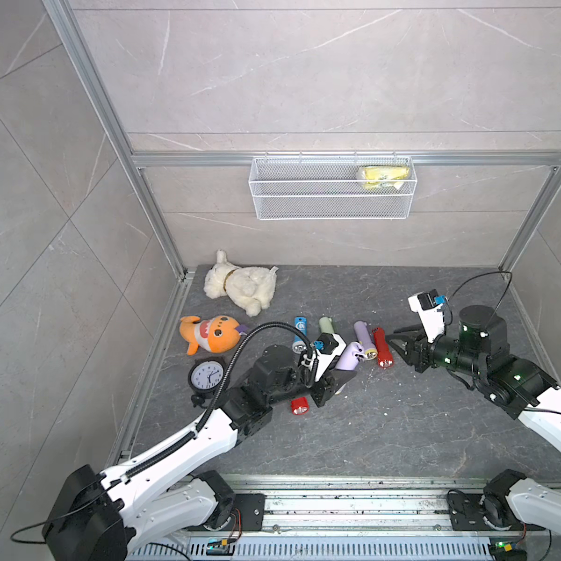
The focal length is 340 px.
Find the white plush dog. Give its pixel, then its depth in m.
(252, 289), 1.037 m
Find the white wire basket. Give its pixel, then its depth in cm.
(356, 187), 91.5 cm
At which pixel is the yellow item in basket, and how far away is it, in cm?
(371, 177), 87.1 cm
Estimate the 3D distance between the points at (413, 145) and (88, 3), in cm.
78.1
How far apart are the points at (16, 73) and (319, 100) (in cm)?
58.9
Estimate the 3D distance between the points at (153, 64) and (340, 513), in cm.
110.0
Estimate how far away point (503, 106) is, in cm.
84.7
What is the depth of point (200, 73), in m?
0.799
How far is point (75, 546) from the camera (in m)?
0.416
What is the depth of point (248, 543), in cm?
72.0
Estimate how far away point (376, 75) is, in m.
0.790
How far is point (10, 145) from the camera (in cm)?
60.9
